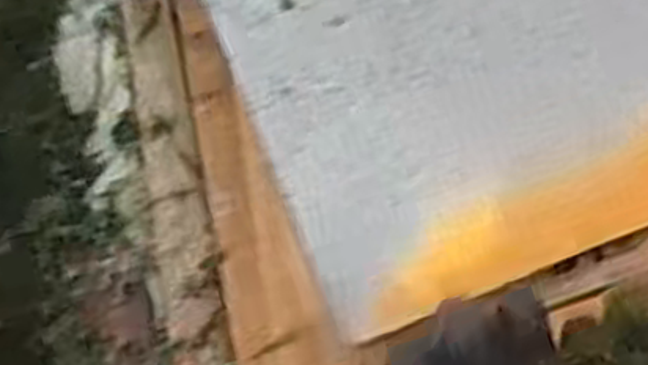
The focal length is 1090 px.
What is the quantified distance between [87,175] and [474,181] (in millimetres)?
326

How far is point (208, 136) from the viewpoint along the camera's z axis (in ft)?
2.424

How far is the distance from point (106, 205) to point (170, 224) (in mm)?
67

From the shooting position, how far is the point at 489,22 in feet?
1.983

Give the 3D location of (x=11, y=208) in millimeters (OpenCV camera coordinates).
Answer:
(-196, 16, 742)

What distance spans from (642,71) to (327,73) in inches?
6.68

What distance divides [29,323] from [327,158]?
0.238m

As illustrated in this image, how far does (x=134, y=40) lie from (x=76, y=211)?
0.147 metres

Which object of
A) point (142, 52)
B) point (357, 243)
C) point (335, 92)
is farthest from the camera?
point (142, 52)

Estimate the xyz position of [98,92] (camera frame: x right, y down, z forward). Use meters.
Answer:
(-0.159, -0.066, 0.819)

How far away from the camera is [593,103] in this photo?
55.7cm

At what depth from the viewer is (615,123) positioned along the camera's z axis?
54.7 centimetres

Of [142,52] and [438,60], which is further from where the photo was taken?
[142,52]

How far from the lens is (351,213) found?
53.7 cm

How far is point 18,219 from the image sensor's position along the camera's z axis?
2.434 ft

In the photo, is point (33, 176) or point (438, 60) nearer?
point (438, 60)

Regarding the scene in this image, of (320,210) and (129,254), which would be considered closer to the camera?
(320,210)

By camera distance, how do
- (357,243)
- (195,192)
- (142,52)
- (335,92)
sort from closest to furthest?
1. (357,243)
2. (335,92)
3. (195,192)
4. (142,52)

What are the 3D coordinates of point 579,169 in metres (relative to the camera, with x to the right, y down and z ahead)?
(0.127, -0.006, 0.534)

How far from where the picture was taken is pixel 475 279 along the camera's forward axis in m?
0.503

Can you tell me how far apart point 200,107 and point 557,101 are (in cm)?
28.2

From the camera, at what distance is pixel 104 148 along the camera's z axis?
78.6 cm

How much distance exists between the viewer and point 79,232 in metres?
0.735
